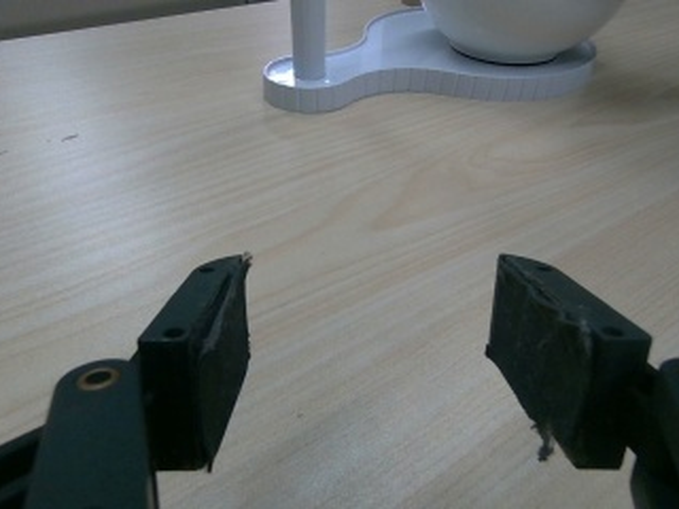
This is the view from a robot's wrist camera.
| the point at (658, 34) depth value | 40.4 cm |
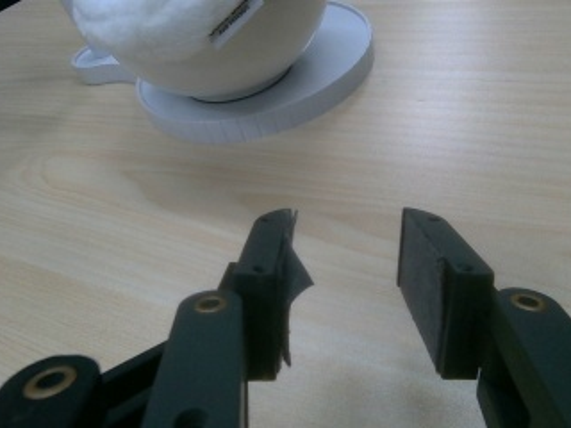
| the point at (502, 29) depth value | 24.4 cm |
